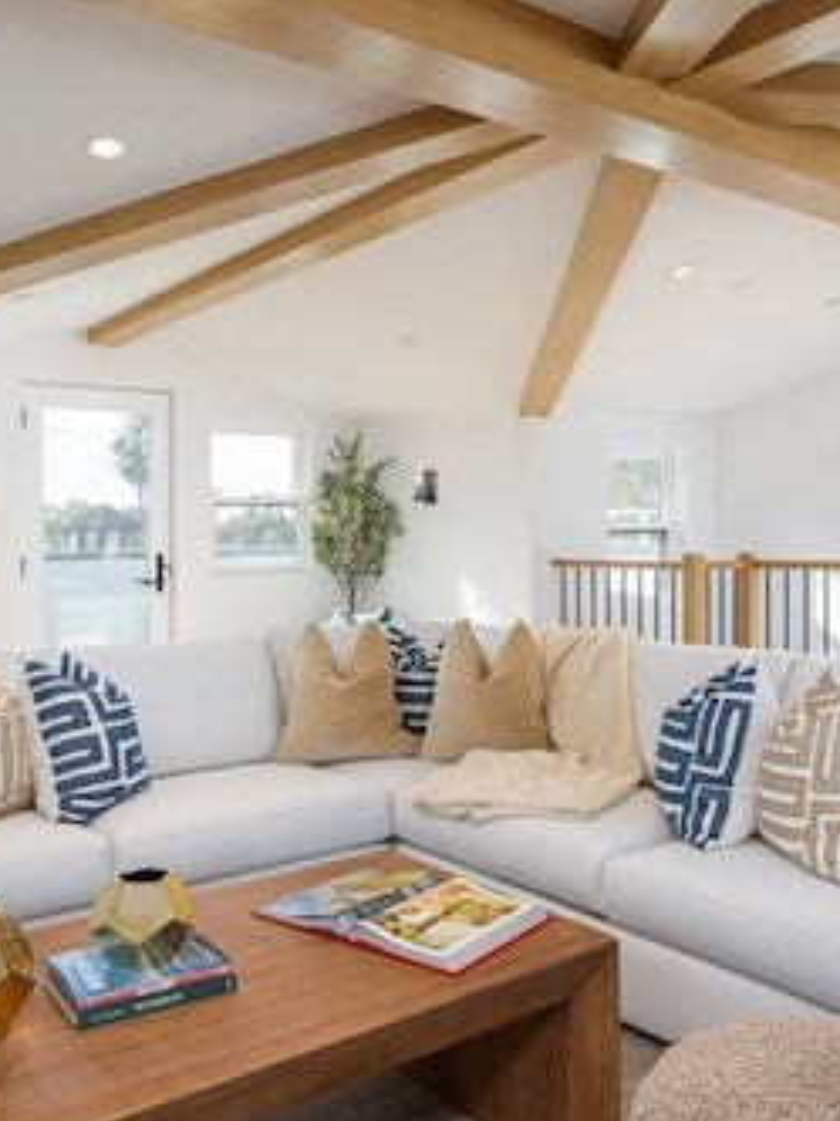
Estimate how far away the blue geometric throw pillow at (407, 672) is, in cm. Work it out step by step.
Endpoints: (395, 622), (418, 736)
Actual size ≈ 40.9 cm
Size in pixels = sqrt((418 - 395)^2 + (736 - 622)^2) = 116 px
Focal length ≈ 1060 px
Distance from the camera = focal length * actual size / size in pixels = 1060 * 40.9 / 116 = 373.7 cm
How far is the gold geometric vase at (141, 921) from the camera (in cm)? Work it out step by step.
Endpoints: (90, 917), (192, 916)
Actual size ≈ 18.8 cm
Size in pixels = sqrt((192 - 90)^2 + (917 - 916)^2) = 102 px
Distance from the camera = focal length * actual size / size in pixels = 1060 * 18.8 / 102 = 195.4 cm
